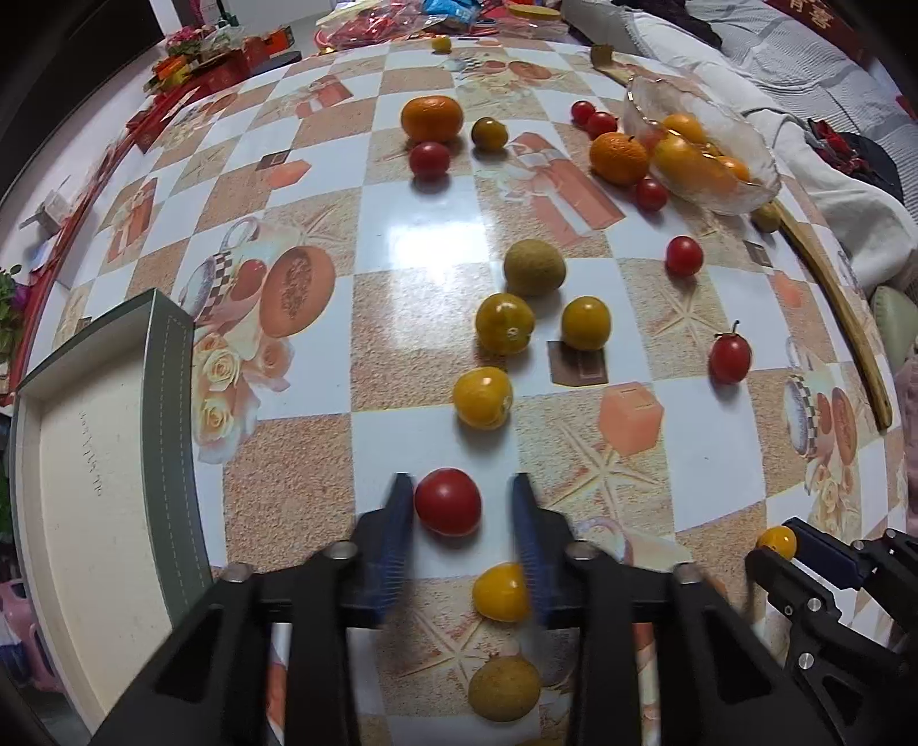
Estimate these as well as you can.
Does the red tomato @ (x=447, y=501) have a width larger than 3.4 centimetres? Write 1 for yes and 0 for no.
0
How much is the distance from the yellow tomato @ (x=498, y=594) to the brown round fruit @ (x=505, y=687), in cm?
3.6
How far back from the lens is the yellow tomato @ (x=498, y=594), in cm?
10.2
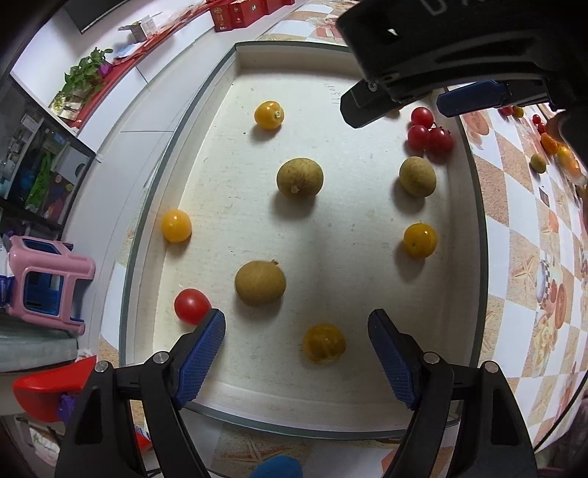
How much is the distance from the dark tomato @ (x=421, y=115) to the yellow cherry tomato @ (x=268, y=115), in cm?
12.5
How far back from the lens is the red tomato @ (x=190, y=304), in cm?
11.4
